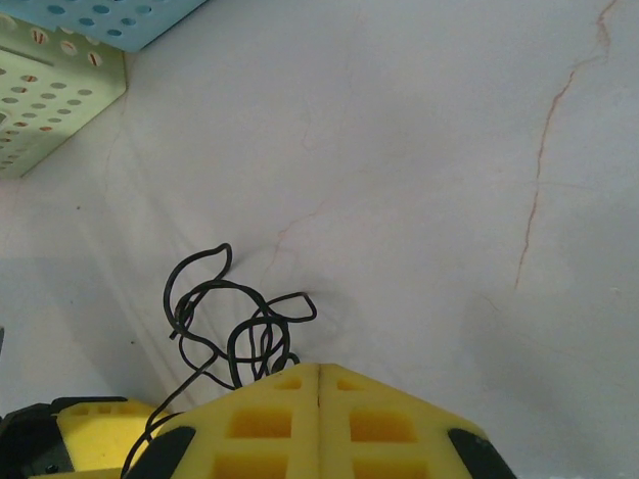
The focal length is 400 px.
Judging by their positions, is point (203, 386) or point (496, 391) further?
point (203, 386)

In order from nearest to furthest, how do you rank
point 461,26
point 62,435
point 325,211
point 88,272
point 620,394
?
point 620,394 → point 461,26 → point 325,211 → point 62,435 → point 88,272

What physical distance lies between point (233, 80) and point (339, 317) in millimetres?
134

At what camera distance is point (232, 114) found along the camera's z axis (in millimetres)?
210

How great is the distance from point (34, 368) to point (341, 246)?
1.087 ft

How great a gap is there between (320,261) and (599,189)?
0.105 metres

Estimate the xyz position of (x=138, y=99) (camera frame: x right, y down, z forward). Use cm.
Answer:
(-11.8, -9.1, 25.9)

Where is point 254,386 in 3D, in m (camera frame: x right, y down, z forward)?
(-0.013, 0.029, 0.078)

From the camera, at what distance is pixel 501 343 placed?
13.6 centimetres

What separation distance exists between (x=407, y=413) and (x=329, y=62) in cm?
15.2

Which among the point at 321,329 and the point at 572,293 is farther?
the point at 321,329

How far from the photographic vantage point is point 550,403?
5.04 inches

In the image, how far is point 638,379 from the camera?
0.116 metres

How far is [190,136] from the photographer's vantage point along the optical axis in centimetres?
22.9

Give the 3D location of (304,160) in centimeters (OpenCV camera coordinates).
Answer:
(-0.7, -3.6, 18.4)

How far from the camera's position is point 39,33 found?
0.216 meters

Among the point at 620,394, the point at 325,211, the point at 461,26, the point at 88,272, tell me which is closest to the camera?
the point at 620,394

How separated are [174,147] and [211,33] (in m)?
0.067

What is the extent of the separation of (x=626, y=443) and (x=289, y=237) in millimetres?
139

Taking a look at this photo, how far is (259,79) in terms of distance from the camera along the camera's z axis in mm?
200

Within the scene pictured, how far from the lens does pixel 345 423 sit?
0.216 feet

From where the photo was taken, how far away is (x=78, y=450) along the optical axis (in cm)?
21.6

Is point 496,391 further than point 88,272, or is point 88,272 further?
point 88,272
